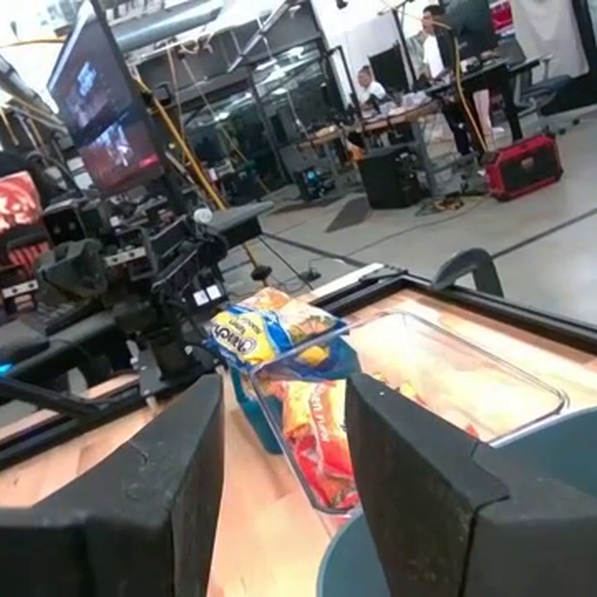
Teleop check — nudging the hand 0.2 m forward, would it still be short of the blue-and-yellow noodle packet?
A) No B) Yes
B
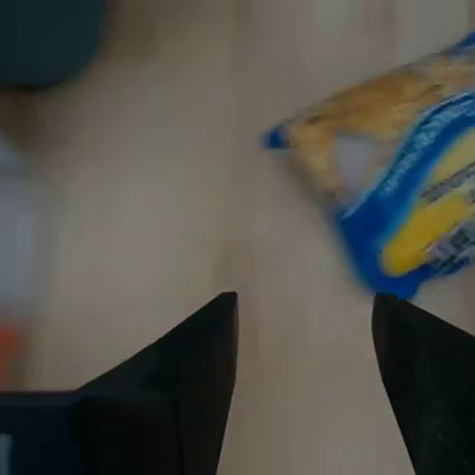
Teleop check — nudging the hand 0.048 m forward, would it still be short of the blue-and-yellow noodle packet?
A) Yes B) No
A
